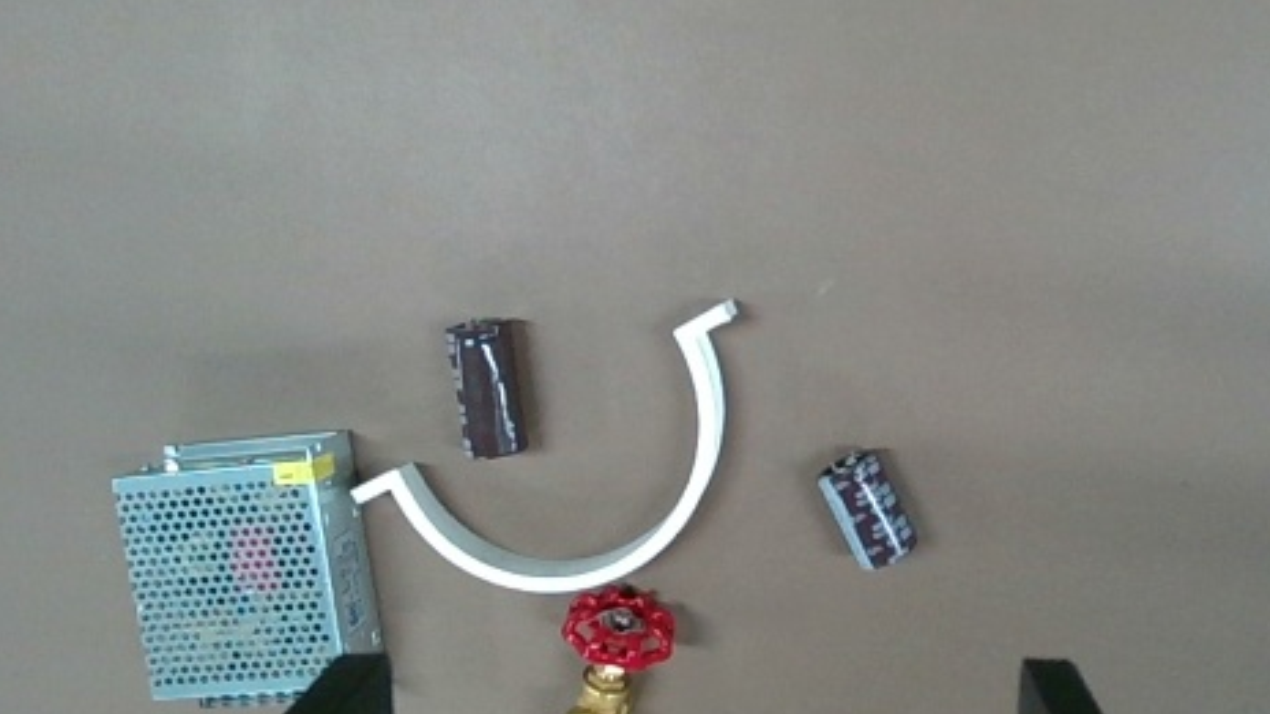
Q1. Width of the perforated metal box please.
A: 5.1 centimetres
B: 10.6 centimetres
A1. B

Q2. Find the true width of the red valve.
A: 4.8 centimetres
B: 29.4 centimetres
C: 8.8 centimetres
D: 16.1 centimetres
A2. A

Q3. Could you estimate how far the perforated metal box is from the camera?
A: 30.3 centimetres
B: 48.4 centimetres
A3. B

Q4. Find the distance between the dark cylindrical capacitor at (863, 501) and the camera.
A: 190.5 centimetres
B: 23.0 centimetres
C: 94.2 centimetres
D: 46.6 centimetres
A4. D

